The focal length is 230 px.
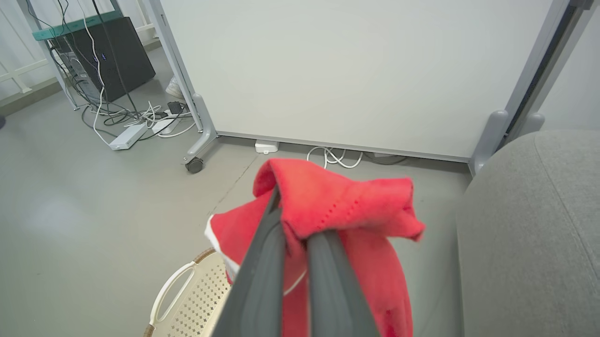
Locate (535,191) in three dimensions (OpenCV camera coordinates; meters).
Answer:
(0.302, 0.029, 0.275)

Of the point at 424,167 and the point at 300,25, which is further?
the point at 424,167

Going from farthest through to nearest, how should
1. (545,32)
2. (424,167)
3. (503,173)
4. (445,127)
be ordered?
(424,167)
(445,127)
(545,32)
(503,173)

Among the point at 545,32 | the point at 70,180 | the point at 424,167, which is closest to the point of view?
the point at 545,32

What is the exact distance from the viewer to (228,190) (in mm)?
788

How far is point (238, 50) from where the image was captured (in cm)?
68.1

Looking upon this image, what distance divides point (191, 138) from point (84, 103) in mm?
1277

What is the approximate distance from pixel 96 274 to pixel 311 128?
0.759 m

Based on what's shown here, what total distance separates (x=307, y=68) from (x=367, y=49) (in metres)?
0.169

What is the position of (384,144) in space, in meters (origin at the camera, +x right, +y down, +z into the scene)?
(0.279, -0.077, 0.733)

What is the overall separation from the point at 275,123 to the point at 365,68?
359 millimetres

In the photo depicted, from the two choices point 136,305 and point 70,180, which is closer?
point 136,305

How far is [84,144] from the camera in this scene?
3.829 feet

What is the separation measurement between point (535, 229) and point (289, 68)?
2.072ft

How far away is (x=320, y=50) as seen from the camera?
23.88 inches

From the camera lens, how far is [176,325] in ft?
1.302

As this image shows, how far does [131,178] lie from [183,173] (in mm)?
229

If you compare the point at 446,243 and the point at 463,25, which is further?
the point at 446,243

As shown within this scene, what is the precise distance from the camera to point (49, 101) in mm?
1823

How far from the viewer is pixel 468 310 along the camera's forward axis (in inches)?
13.06

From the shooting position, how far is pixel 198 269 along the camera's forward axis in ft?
1.452

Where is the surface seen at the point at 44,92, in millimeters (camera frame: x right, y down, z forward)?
(-2239, -676, 1891)

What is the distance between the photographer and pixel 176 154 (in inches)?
39.16
